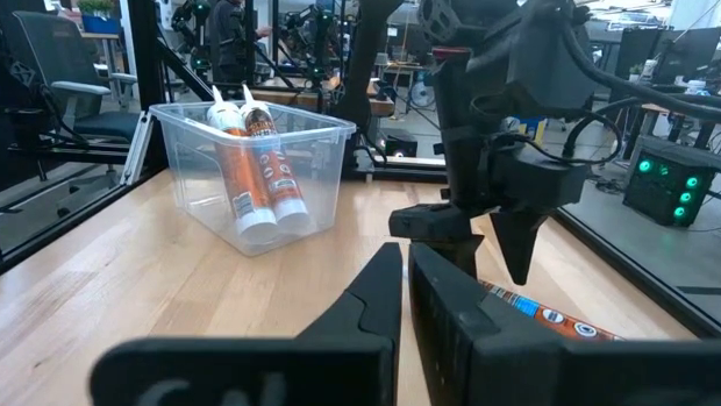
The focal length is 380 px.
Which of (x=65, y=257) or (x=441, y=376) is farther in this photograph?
(x=65, y=257)

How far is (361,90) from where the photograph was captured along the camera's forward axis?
66.1cm

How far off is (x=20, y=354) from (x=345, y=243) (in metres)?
0.33

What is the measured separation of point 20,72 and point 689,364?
96.8 centimetres

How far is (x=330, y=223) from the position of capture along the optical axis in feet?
1.76

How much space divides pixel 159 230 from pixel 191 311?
0.637 feet

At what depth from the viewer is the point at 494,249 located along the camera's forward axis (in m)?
0.52

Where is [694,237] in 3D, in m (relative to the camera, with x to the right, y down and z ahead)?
(2.006, 0.210, 2.238)

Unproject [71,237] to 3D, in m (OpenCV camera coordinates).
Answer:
(-0.365, 0.044, 0.471)

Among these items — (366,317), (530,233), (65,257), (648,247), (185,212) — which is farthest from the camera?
(648,247)

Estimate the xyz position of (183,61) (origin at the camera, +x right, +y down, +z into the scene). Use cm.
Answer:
(-32.8, -26.2, 69.2)

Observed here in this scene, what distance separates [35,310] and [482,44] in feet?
1.49

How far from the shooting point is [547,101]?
243 millimetres

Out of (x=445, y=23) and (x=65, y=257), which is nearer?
(x=445, y=23)

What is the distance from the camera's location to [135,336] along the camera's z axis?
323 millimetres

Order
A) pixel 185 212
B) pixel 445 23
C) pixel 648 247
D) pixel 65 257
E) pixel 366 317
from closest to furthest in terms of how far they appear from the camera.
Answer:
pixel 366 317 → pixel 445 23 → pixel 65 257 → pixel 185 212 → pixel 648 247

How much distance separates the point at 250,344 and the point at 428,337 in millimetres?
58

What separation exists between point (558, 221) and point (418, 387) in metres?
0.46

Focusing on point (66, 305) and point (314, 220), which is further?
point (314, 220)

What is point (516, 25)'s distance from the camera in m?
0.25

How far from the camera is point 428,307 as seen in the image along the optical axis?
8.4 centimetres

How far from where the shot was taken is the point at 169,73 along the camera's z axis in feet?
2.33

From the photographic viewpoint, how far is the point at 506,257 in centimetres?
36.7
